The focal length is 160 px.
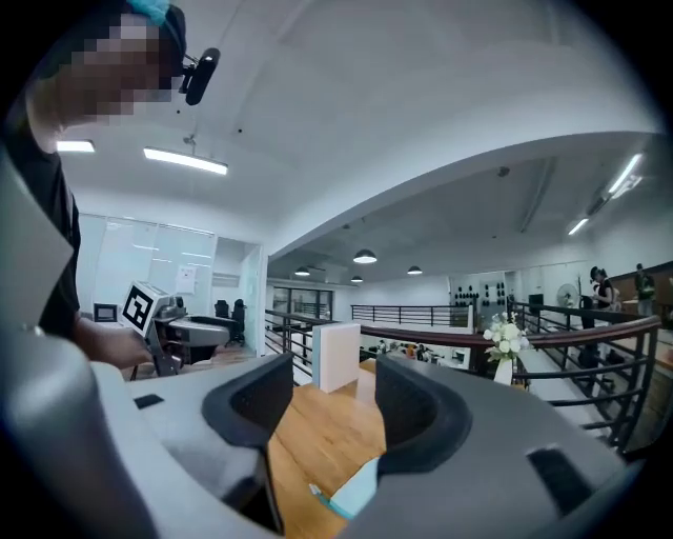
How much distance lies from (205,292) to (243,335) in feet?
5.43

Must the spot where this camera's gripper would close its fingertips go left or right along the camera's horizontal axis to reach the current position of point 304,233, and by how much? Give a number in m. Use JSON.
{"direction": "left", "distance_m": 0.426}

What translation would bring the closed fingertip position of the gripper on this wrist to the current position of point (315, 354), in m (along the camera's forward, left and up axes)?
(0.636, 0.093, -0.340)

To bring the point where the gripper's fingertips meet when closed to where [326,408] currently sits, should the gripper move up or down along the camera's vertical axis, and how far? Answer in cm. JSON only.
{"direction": "down", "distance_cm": 49.5}

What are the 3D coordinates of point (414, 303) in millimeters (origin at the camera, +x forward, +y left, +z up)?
(5276, -2797, -1012)

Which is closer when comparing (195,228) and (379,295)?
(195,228)

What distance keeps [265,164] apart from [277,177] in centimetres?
33.6

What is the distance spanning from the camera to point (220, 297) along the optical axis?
3.89 meters

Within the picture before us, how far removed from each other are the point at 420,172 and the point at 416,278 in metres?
4.91

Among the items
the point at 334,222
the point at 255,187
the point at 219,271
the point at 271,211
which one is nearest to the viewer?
the point at 334,222

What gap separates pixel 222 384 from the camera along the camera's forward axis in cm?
4.7

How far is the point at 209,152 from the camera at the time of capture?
1.46m

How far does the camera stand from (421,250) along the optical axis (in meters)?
4.92

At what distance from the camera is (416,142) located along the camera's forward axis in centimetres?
102.2

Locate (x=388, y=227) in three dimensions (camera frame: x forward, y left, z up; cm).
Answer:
(405.5, -140.6, 126.7)

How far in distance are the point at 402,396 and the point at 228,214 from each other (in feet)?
10.99

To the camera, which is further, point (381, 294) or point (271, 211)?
point (381, 294)

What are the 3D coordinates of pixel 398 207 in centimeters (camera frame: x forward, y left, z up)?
(320.0, -135.4, 147.1)

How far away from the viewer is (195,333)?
0.575ft

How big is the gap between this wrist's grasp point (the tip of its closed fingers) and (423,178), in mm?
1371

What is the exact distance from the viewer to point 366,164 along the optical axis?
55.69 inches

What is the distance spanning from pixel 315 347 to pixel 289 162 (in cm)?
274.7

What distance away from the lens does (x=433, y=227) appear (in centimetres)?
378.5

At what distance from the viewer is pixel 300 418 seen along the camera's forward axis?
0.47 metres

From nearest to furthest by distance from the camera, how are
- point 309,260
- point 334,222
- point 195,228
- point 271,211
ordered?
1. point 334,222
2. point 195,228
3. point 271,211
4. point 309,260

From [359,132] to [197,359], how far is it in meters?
2.40
